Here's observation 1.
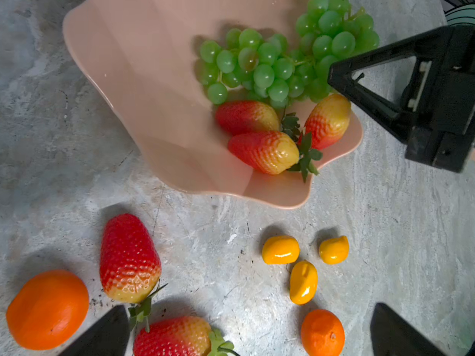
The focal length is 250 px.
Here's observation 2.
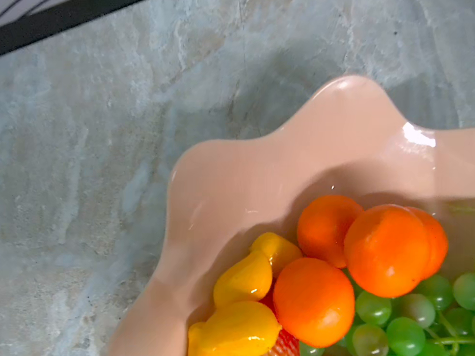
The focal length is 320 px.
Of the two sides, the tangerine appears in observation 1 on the left.
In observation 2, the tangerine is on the right.
